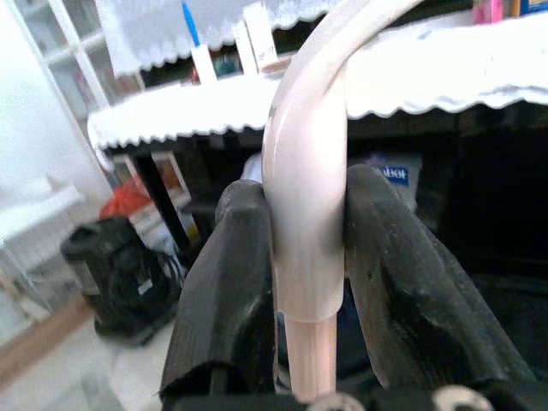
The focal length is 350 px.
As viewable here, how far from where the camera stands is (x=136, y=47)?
3.874 feet

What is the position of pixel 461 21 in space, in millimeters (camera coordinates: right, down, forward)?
(337, -328, 640)

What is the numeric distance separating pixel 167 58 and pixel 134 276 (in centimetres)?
72.5

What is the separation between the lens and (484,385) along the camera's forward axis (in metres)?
0.065

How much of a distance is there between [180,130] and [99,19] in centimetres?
61.4

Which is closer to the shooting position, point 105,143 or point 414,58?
point 414,58

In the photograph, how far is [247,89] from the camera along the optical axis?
764mm

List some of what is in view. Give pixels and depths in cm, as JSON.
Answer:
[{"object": "curved dustpan handle", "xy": [309, 213], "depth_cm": 8.3}]

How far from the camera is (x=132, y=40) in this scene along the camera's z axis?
1.171m

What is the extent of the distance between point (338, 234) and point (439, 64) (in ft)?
1.904

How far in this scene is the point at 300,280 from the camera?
9.6 cm

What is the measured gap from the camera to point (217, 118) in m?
0.830

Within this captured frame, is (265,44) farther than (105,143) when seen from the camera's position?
No

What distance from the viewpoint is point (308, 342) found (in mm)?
112

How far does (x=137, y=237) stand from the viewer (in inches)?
43.63

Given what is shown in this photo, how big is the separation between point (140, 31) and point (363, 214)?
4.250ft

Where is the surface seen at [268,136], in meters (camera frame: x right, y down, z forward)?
(-0.002, -0.014, 0.079)

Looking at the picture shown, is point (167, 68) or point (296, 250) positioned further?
point (167, 68)
